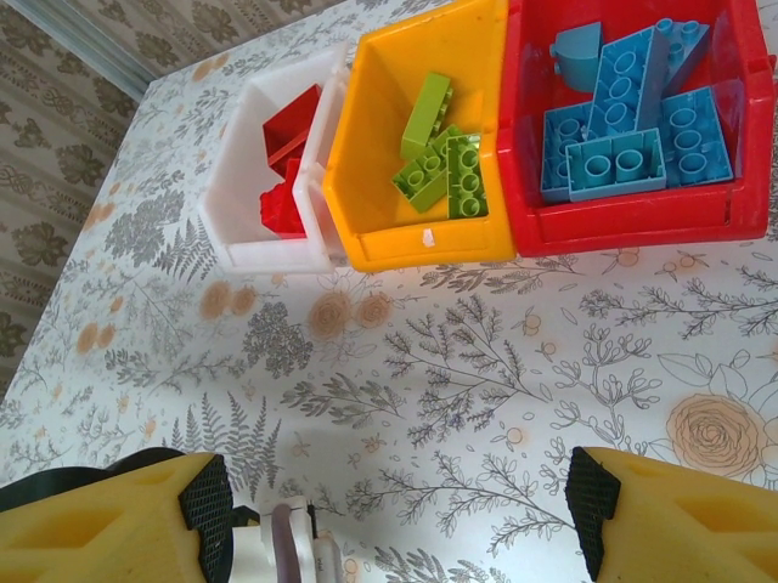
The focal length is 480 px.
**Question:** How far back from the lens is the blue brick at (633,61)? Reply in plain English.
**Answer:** Along the camera's viewing axis, the blue brick at (633,61) is 0.268 m out.

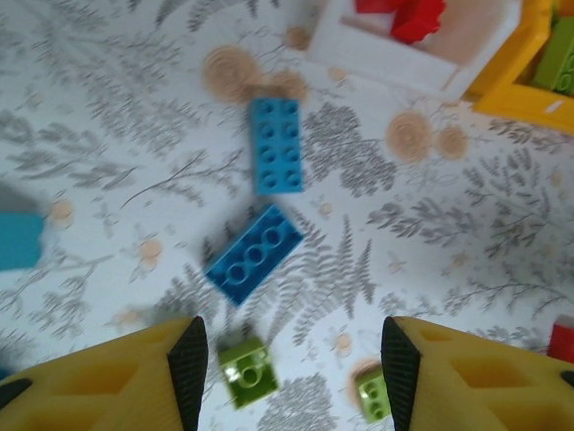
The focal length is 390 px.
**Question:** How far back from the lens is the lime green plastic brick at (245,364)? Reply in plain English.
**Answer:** Along the camera's viewing axis, the lime green plastic brick at (245,364) is 0.246 m out.

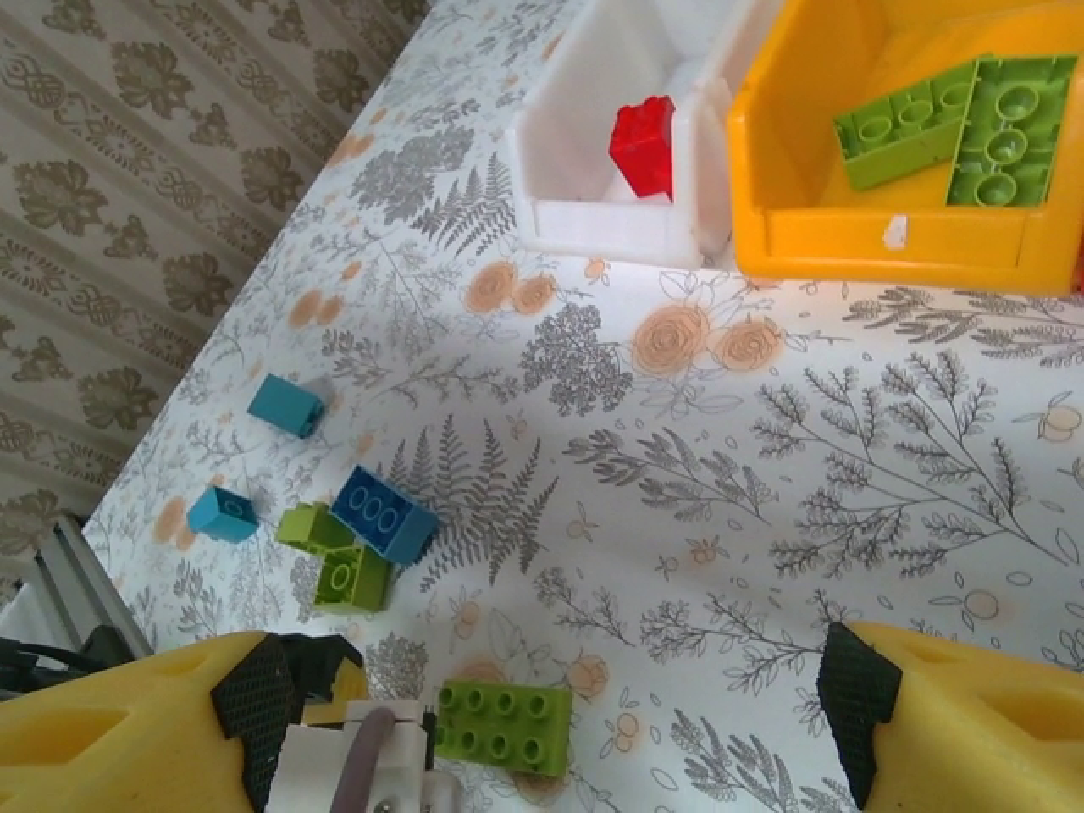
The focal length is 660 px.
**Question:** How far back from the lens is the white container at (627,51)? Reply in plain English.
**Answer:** Along the camera's viewing axis, the white container at (627,51) is 0.392 m out.

